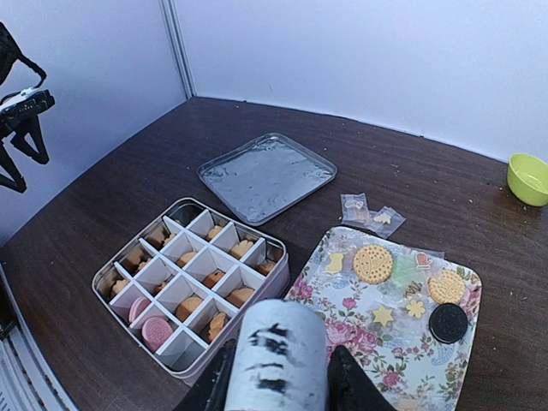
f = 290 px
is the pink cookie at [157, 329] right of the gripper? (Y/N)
N

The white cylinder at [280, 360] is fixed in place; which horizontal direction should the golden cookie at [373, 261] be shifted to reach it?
left

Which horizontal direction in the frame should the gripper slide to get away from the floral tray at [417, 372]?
left

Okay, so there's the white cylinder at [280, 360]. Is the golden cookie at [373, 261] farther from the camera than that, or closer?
farther

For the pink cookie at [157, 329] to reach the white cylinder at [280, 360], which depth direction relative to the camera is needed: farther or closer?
closer

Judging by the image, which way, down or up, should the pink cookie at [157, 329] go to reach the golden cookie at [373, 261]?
up

